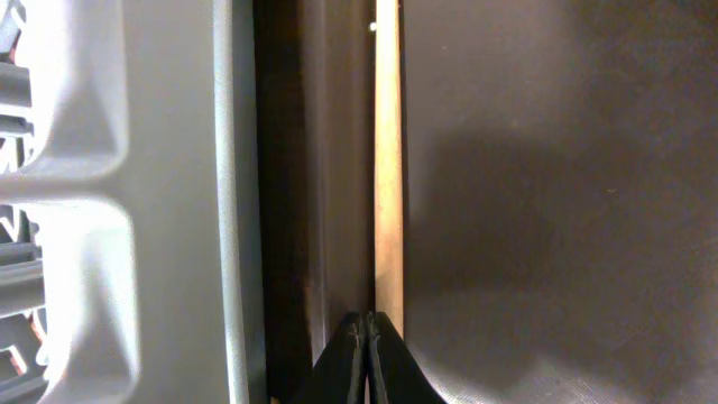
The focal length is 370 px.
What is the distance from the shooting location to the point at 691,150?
0.247 feet

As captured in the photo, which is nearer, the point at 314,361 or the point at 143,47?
the point at 143,47

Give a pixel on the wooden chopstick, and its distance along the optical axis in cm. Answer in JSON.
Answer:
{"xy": [388, 168], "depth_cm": 9.7}

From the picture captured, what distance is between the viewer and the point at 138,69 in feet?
0.214

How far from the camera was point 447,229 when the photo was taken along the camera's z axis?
0.312 ft

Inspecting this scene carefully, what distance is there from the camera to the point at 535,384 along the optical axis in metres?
0.089

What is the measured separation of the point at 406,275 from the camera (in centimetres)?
10.0

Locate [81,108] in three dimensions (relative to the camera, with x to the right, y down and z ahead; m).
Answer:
(-0.048, -0.016, 0.061)

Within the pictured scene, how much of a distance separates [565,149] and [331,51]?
0.208 ft

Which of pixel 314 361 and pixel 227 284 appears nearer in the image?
pixel 227 284

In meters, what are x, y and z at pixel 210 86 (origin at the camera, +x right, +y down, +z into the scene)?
(-0.032, -0.025, 0.077)

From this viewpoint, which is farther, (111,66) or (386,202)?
(386,202)

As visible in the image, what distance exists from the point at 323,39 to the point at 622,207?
3.27 inches

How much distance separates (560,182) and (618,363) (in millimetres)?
43

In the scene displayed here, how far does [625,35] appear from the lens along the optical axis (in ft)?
0.257

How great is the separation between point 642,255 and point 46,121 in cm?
11.9

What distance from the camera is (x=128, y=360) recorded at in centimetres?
6.4

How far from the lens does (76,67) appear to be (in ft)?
0.200
